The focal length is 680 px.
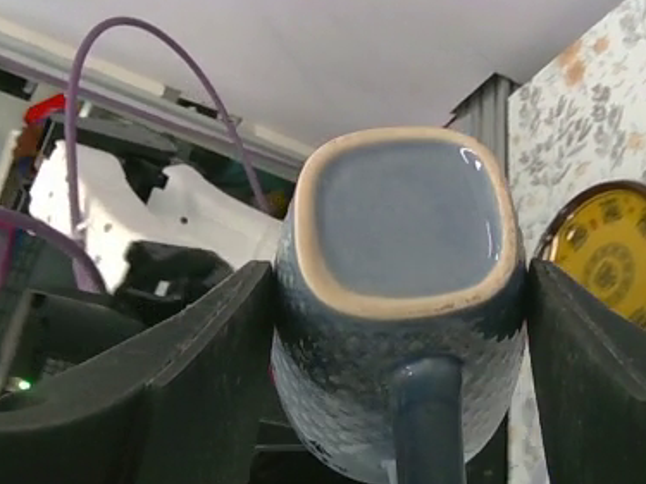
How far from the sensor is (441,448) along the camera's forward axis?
0.410 feet

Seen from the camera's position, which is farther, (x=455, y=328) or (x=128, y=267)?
(x=128, y=267)

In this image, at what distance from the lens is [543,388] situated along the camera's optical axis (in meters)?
0.126

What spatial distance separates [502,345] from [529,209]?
54.4 centimetres

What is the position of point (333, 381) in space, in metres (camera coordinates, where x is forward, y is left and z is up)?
(0.137, -0.002, -0.027)

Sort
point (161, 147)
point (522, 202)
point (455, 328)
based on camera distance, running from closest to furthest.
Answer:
point (455, 328)
point (161, 147)
point (522, 202)

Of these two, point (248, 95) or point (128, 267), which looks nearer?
point (128, 267)

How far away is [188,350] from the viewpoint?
0.317 ft

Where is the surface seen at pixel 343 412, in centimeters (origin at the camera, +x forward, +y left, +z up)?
(14.3, -0.5, -3.5)

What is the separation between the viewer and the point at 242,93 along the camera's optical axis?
0.902 meters

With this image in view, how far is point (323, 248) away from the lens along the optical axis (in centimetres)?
13.0

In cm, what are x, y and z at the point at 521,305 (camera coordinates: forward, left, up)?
(13.4, -4.0, -1.3)

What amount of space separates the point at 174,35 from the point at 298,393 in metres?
0.746

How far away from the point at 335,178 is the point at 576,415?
64 millimetres

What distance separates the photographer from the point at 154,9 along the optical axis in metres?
0.789

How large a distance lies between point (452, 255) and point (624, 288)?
1.342 ft

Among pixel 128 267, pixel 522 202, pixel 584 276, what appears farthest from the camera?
pixel 522 202

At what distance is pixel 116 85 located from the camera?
0.894m

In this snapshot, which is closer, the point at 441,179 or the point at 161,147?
the point at 441,179

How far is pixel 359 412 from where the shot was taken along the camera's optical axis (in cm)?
14.1

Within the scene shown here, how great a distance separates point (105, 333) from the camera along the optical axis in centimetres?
33.3

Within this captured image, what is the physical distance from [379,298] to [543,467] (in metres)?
0.462

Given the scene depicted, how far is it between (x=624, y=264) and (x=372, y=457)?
40.5 centimetres
